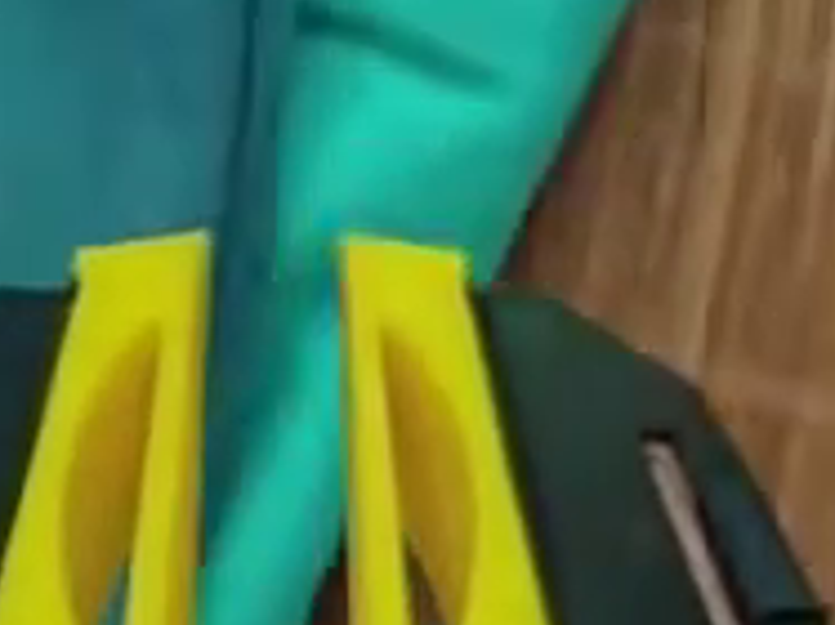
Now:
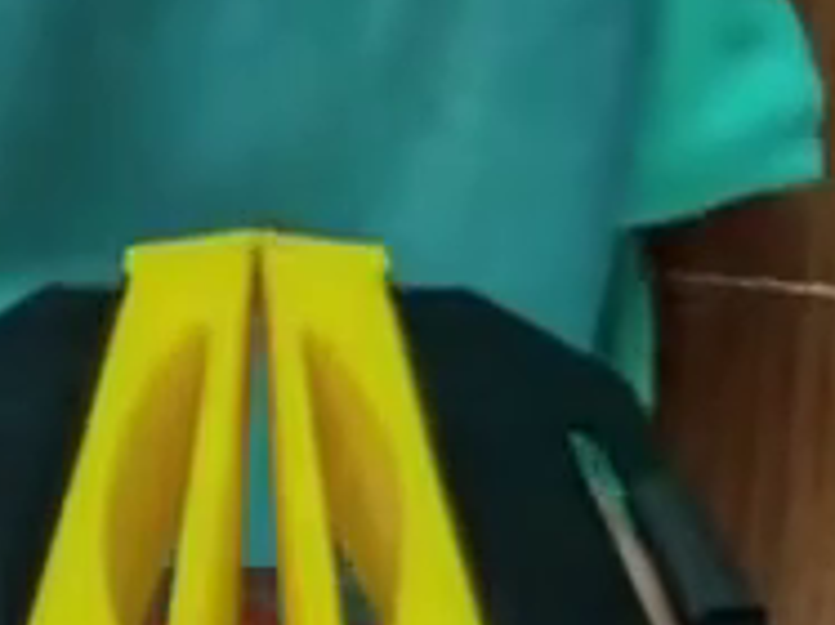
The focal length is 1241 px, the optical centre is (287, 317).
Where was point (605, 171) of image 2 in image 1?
out of view
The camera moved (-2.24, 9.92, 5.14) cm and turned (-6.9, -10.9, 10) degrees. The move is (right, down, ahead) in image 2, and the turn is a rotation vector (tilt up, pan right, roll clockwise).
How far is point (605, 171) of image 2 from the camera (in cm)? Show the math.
Match in image 1: out of view, so can't triangulate
Estimated depth ≈ 16.6 cm
